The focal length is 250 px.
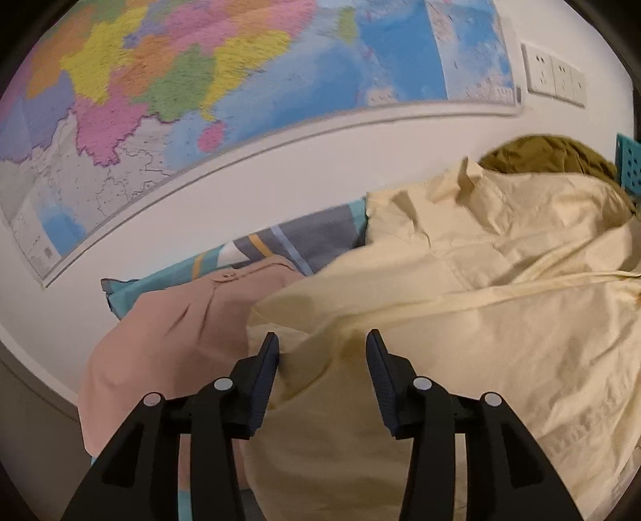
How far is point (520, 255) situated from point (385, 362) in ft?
0.690

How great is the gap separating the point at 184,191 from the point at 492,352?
12.86 inches

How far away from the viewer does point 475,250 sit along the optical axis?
21.4 centimetres

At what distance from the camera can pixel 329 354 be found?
0.123 meters

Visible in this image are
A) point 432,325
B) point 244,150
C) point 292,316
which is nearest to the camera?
point 432,325

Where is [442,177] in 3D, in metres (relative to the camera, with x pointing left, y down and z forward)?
(-0.157, -0.128, 0.272)

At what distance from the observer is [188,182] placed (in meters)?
0.239

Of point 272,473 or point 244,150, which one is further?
point 244,150

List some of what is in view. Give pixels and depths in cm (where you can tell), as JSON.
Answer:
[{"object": "olive-brown garment", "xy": [549, 154]}, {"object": "pale yellow shirt", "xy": [461, 321], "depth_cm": 13.3}, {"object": "patterned bedsheet", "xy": [305, 237], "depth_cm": 29.2}, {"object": "coloured wall map", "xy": [224, 80], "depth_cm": 17.3}, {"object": "pink garment", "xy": [160, 333], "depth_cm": 20.4}]

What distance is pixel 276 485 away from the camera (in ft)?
0.281

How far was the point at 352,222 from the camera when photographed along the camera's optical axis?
28.6 cm

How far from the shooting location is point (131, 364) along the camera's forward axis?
0.196m

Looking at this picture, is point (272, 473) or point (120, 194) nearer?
point (272, 473)

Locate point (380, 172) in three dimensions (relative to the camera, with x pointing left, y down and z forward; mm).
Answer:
(-70, -124, 269)

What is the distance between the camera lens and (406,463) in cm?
8.9

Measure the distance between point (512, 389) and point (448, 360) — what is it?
0.050 meters

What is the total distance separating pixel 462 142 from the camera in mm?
247

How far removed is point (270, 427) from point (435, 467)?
0.087 metres
